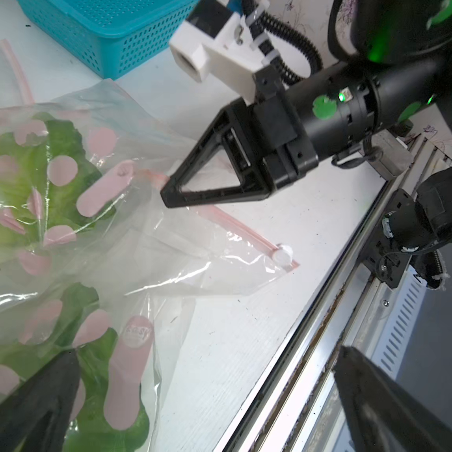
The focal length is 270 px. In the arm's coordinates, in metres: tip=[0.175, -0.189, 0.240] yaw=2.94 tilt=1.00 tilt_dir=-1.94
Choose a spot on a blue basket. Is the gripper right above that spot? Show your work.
Blue basket: pixel (102, 30)
Going straight down, the gripper lands at: (156, 366)
Gap right in the picture ~ -0.110 m
Gap up in the picture ~ 0.350 m
Picture right, in the arm's axes = (cos(yaw), sin(yaw)) = (cos(2.94), sin(2.94)) = (-0.980, 0.200)
Picture up, in the arm's axes = (-sin(yaw), cos(yaw)) = (-0.200, -0.980)
Move = gap right * picture right + gap up * picture up = -0.110 * (-0.980, 0.200) + 0.350 * (-0.200, -0.980) = (0.038, -0.365) m
Target = tip + move = (0.175, -0.189) + (0.038, -0.365) = (0.213, -0.554) m
Distance to move = sqrt(0.038**2 + (-0.365)**2) = 0.367 m
Lined up (within 0.02 m)? 0.367 >= 0.02, so no
